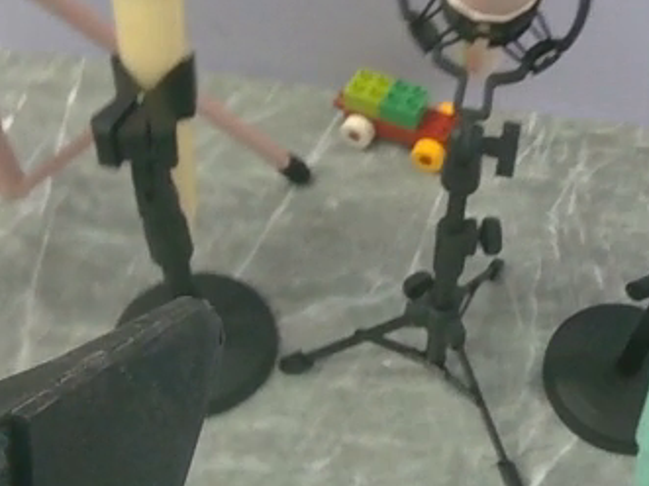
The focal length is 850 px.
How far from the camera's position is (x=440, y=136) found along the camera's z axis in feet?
2.28

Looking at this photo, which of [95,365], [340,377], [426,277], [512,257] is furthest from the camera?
[512,257]

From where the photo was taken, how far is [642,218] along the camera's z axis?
2.209 ft

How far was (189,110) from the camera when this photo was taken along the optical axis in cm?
48.6

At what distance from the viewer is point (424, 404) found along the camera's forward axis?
1.918ft

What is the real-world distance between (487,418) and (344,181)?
9.86 inches

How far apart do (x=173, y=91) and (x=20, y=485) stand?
39.0cm

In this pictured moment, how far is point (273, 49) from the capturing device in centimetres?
75.8

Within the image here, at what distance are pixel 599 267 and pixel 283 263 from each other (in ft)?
0.80

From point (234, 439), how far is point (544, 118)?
38.7 centimetres

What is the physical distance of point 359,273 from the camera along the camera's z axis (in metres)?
0.65

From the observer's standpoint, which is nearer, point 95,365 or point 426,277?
point 95,365

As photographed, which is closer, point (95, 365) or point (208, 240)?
point (95, 365)

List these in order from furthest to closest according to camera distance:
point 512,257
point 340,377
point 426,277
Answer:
point 512,257 > point 340,377 > point 426,277

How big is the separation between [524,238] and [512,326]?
0.08 m

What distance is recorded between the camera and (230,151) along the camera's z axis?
0.73 metres

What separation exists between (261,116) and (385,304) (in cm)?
21.7

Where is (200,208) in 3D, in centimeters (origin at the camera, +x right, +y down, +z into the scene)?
(-9.2, -2.7, 69.3)

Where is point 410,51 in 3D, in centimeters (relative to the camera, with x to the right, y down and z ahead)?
(7.5, -16.4, 72.5)

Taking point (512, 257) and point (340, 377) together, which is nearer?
point (340, 377)

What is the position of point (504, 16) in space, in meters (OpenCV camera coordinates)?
(0.081, -0.102, 0.373)

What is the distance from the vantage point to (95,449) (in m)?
0.11

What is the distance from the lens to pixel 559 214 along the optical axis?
67.8 centimetres
